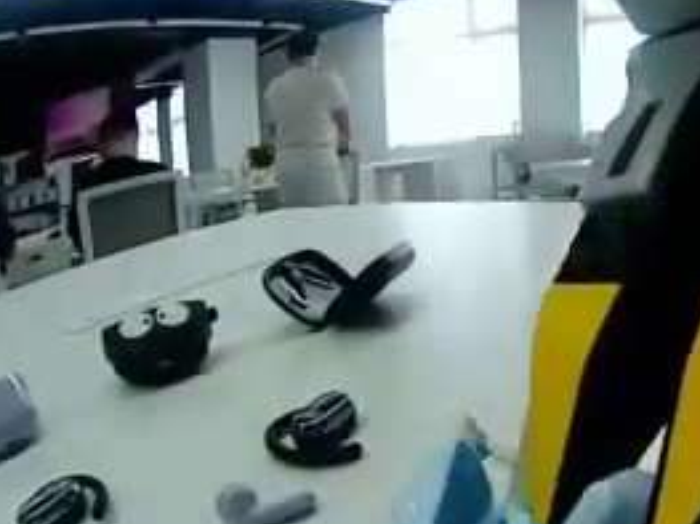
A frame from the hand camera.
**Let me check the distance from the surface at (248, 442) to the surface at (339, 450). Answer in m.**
0.050 meters

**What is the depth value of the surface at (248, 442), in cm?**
23.0 centimeters

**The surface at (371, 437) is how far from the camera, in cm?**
21.5 centimeters

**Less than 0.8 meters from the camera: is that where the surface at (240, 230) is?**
nope

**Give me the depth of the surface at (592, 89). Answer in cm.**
431.7 centimeters

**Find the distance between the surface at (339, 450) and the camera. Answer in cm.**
20.1 centimeters

